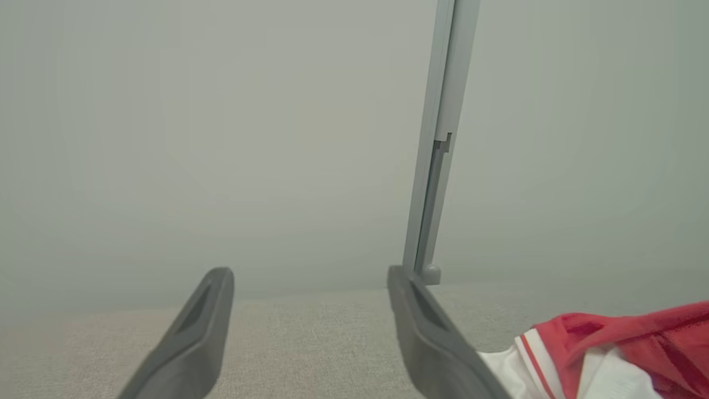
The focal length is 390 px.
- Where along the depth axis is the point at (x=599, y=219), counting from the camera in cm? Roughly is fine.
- 89 cm.
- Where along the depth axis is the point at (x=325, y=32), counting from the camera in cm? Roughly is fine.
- 61 cm.
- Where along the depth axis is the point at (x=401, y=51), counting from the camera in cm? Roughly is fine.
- 65 cm.
